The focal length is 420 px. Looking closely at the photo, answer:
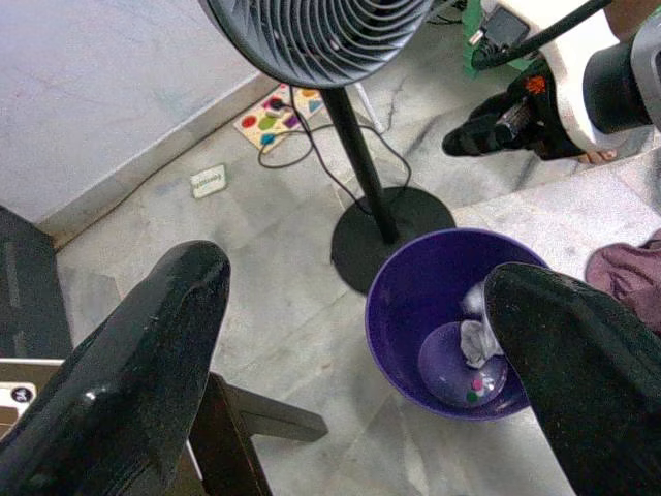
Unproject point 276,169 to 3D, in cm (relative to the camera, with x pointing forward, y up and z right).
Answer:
(112.8, 20.6, -15.6)

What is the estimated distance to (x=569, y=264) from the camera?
81.8cm

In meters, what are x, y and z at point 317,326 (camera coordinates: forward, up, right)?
(0.906, -0.170, -0.036)

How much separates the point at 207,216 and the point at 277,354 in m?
0.440

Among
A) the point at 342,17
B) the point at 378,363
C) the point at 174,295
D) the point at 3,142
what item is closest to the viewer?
the point at 174,295

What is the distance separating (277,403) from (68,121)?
90.9cm

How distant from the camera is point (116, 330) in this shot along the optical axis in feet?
0.209

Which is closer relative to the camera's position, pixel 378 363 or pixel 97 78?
pixel 378 363

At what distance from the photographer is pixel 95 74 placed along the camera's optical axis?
3.358 feet

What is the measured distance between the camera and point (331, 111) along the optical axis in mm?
605

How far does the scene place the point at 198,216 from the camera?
1131 mm

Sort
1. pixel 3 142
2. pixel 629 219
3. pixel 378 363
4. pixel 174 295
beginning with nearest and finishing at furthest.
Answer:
pixel 174 295 < pixel 378 363 < pixel 629 219 < pixel 3 142

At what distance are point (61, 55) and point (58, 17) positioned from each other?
0.081 m

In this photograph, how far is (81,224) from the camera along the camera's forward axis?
48.47 inches

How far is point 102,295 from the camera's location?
1.100 meters

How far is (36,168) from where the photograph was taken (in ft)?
3.596

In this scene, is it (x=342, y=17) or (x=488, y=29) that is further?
(x=342, y=17)

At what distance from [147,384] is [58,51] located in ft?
3.858

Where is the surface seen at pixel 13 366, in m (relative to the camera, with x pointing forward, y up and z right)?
(0.280, -0.080, -0.215)

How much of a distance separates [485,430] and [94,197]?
115.9 centimetres

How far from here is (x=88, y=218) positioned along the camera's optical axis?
4.043ft

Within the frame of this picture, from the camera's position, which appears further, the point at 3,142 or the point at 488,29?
the point at 3,142

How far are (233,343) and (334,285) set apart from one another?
0.261 meters
